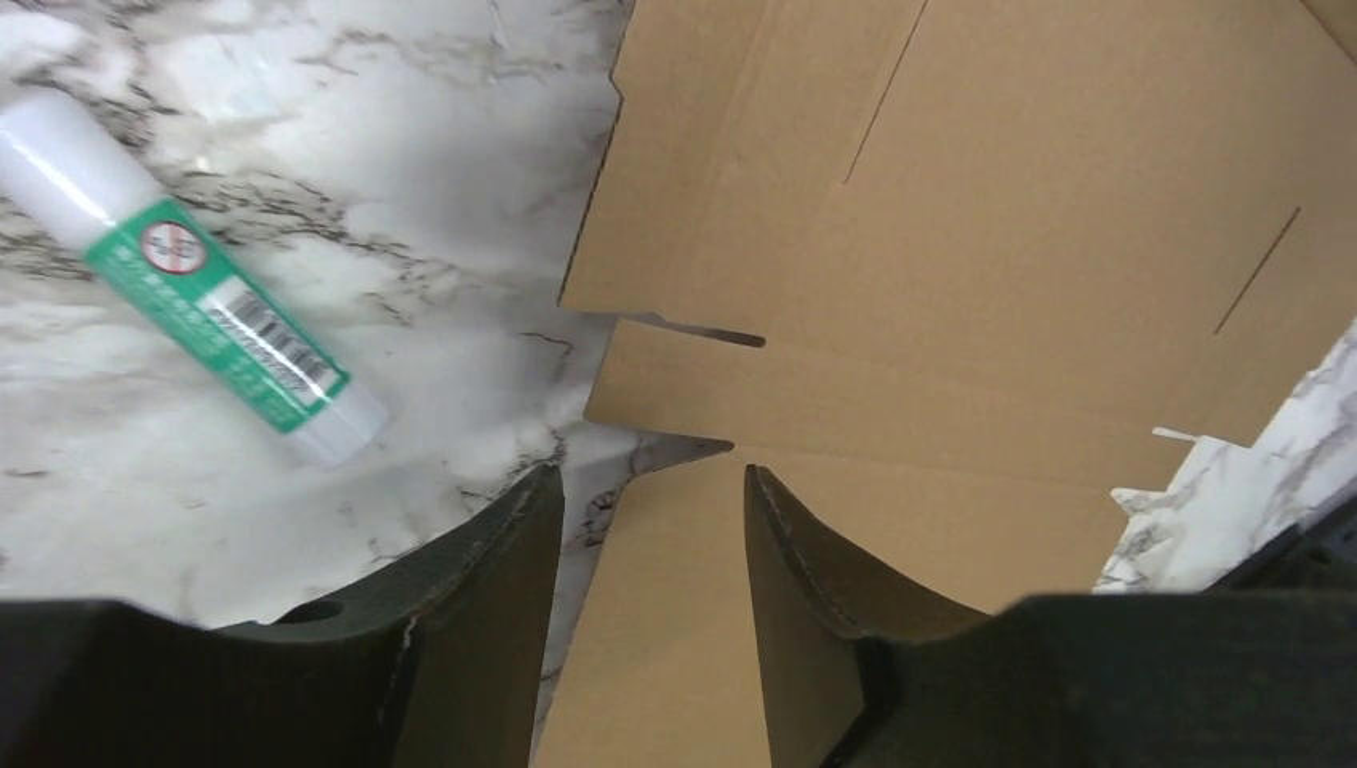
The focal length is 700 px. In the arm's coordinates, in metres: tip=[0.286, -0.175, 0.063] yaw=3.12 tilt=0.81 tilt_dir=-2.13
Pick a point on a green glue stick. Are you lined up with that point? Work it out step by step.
Green glue stick: at (72, 180)
Where the gripper would land if lowered straight down: (570, 428)
Offset right in the picture ≈ -0.095 m
Offset up in the picture ≈ 0.061 m
Picture right, in the arm's axes = (cos(yaw), sin(yaw)) = (cos(3.12), sin(3.12)) = (-1.000, 0.022)
Picture up, in the arm's axes = (-sin(yaw), cos(yaw)) = (-0.022, -1.000)
Move = offset right × picture right + offset up × picture up = -0.095 × (-1.000, 0.022) + 0.061 × (-0.022, -1.000) = (0.094, -0.063) m
Goal = tip + move = (0.286, -0.175) + (0.094, -0.063) = (0.380, -0.238) m
Distance to move = √(0.094² + (-0.063)²) = 0.113 m
Lined up (within 0.02 m)? 0.113 ≥ 0.02, so no
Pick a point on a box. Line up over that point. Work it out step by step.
Box: at (991, 204)
Where the gripper would land if lowered straight down: (570, 428)
Offset right in the picture ≈ 0.100 m
Offset up in the picture ≈ 0.060 m
Picture right, in the arm's axes = (cos(yaw), sin(yaw)) = (cos(3.12), sin(3.12)) = (-1.000, 0.022)
Picture up, in the arm's axes = (-sin(yaw), cos(yaw)) = (-0.022, -1.000)
Move = offset right × picture right + offset up × picture up = 0.100 × (-1.000, 0.022) + 0.060 × (-0.022, -1.000) = (-0.101, -0.058) m
Goal = tip + move = (0.286, -0.175) + (-0.101, -0.058) = (0.185, -0.233) m
Distance to move = √((-0.101)² + (-0.058)²) = 0.116 m
Lined up before the move (within 0.02 m)? 0.116 ≥ 0.02, so no
